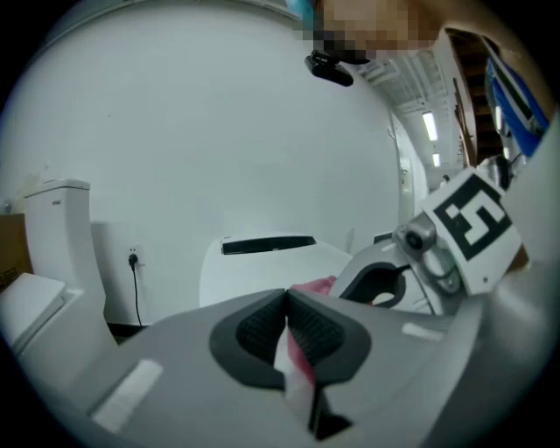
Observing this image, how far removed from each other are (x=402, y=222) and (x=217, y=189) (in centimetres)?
253.0

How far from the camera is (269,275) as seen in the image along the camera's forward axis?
243 mm

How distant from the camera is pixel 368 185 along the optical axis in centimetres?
105.8

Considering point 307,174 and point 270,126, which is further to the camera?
point 307,174

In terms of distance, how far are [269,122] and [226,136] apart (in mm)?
243

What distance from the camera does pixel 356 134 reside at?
3.112 feet

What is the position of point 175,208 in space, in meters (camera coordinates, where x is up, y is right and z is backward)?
(0.058, -0.416, -0.424)

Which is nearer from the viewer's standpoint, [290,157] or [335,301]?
[335,301]

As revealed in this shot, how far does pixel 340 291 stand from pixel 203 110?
0.776 metres

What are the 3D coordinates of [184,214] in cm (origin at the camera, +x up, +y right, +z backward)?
(3.4, -38.6, -44.3)

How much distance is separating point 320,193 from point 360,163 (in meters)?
0.577

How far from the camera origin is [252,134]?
1.799ft

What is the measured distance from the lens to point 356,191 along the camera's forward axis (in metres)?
0.958

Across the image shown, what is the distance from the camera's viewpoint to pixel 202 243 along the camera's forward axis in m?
0.484

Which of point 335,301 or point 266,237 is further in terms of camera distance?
point 266,237

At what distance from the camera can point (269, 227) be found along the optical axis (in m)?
0.627

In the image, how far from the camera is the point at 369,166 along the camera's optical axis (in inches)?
41.71

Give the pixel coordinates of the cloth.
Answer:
(313, 285)
